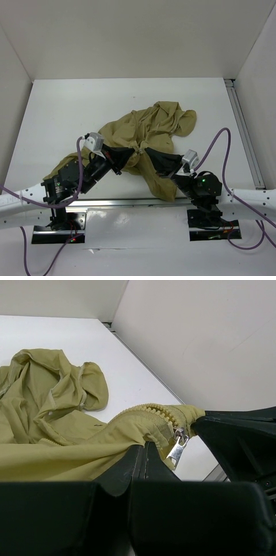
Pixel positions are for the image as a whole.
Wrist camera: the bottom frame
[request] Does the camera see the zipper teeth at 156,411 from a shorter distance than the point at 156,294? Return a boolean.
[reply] true
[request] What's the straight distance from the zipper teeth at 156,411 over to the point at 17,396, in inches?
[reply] about 15 in
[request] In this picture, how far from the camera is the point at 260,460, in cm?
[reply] about 17 cm
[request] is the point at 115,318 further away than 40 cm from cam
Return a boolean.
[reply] true
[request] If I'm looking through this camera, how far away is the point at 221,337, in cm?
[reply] about 67 cm
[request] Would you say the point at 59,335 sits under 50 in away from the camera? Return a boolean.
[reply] true
